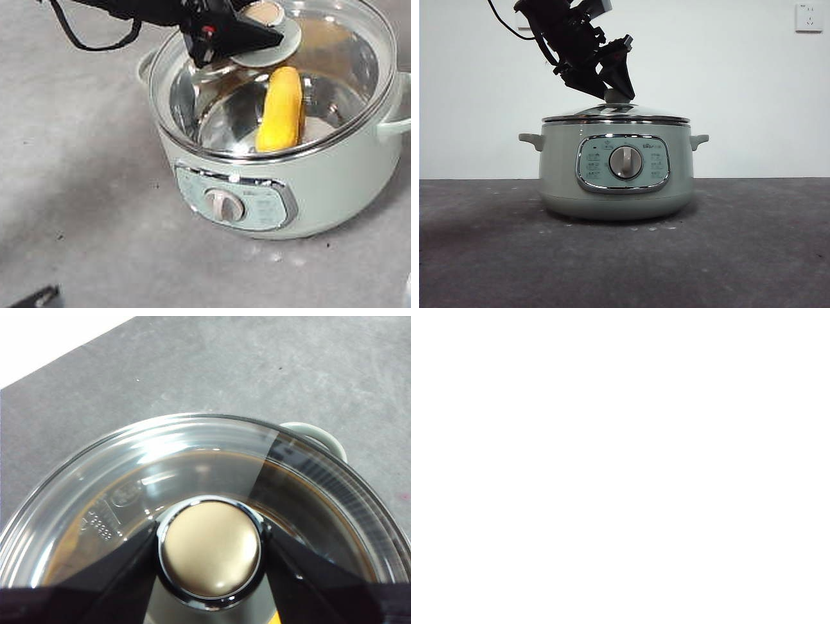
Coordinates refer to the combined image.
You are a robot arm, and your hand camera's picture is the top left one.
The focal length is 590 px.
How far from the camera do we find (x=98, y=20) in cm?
93.1

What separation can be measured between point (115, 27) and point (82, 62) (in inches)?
3.11

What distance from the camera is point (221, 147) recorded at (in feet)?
2.157

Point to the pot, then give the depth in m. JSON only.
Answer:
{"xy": [285, 169], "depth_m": 0.495}

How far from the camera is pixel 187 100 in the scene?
0.631 meters

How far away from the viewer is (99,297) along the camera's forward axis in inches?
23.80

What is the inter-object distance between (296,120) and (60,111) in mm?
354

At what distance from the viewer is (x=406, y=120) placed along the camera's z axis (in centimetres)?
50.2

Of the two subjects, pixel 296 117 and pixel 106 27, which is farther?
pixel 106 27

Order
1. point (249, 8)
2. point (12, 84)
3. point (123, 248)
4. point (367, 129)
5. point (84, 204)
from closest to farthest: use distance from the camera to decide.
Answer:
point (367, 129) < point (249, 8) < point (123, 248) < point (84, 204) < point (12, 84)

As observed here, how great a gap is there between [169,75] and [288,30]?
0.141 meters

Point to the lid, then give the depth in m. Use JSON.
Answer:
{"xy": [337, 51], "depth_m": 0.601}

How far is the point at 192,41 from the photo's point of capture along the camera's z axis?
51.3 cm

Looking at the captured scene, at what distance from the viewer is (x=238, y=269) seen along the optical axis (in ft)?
1.918

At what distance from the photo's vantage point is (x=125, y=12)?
468 millimetres

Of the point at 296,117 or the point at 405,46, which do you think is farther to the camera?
the point at 405,46

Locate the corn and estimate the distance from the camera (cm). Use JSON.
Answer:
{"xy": [280, 110], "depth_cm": 60.2}

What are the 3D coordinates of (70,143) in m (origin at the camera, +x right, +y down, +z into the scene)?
(-0.172, -0.013, 0.766)

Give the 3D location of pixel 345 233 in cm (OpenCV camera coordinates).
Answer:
(14.1, 8.0, 58.0)

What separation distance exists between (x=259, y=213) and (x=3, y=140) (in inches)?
16.49
